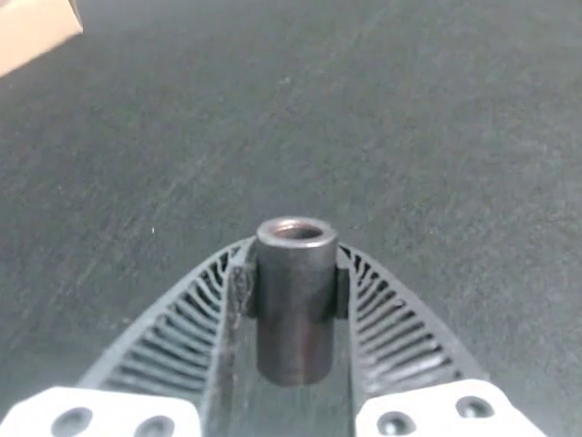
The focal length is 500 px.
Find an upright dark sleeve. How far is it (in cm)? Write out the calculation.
Position in the image: (294, 298)
Opposite edges: (295, 216), (295, 385)
Size in pixels = 385 − 216 = 169 px
Actual size ≈ 4.2 cm
Depth = focal length × actual size / size in pixels = 500 × 4.2 / 169 = 12.4 cm
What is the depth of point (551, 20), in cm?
35.5
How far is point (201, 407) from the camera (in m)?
0.079
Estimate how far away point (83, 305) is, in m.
0.224
